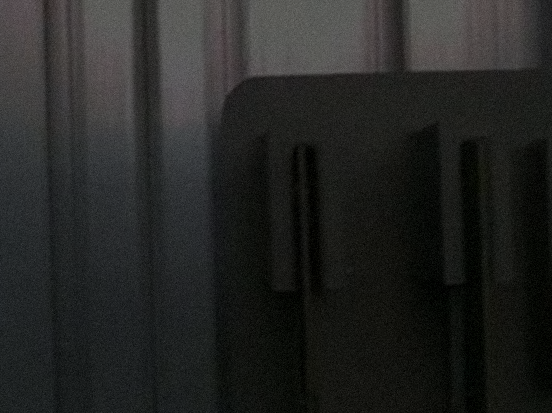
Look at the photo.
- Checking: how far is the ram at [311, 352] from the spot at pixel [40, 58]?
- ~0.096 m
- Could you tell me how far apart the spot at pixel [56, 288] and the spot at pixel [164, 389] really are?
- ~0.036 m
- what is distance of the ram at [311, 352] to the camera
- ~0.186 m
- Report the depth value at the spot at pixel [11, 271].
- ~0.195 m
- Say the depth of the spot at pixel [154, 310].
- ~0.197 m
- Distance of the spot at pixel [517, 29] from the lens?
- ~0.207 m
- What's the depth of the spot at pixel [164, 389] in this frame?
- ~0.197 m
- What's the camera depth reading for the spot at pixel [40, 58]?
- ~0.198 m
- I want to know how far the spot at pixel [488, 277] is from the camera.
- ~0.174 m
